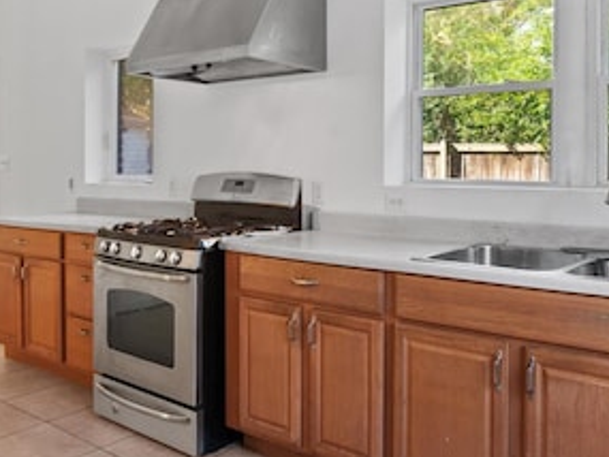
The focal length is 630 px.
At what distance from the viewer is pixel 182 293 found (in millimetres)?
2674

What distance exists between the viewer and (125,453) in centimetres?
278

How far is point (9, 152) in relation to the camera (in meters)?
5.20

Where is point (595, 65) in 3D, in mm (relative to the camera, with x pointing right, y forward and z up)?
(1155, 2326, 649)

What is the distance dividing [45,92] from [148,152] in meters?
1.13

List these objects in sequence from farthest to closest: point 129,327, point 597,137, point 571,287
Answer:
point 129,327, point 597,137, point 571,287

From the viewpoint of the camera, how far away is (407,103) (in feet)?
9.62

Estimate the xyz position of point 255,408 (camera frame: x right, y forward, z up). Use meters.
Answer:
(-0.18, 2.60, -0.71)

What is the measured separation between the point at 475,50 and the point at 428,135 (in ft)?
1.48

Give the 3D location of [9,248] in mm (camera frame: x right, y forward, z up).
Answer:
(-1717, 3941, -100)

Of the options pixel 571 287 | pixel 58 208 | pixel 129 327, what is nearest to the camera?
pixel 571 287

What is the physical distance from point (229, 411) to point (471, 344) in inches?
46.9

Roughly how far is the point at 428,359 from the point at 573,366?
48 cm

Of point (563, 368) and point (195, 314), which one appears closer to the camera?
point (563, 368)

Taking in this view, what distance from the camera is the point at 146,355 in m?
2.89

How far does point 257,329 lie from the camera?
2562mm

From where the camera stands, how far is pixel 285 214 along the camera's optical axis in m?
3.23

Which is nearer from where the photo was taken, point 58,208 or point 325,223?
point 325,223

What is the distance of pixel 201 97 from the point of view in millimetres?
3738

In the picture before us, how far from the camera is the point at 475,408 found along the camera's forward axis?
1.94 m

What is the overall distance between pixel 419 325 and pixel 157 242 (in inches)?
50.2

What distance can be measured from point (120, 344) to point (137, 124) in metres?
1.86
